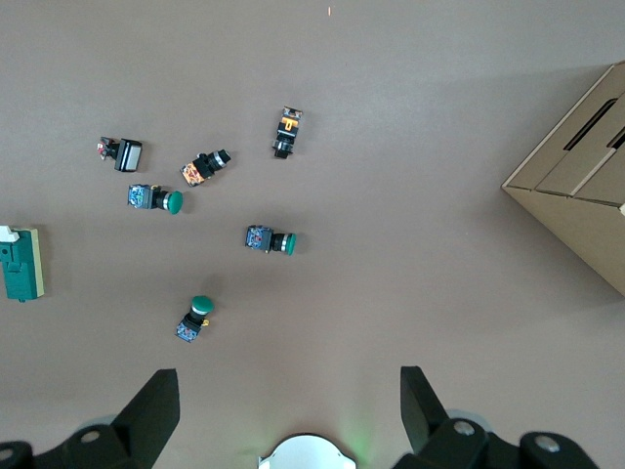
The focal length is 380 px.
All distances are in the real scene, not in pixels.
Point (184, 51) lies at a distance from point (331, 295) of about 459 mm.
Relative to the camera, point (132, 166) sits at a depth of 599 mm.
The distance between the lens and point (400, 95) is 589 mm.
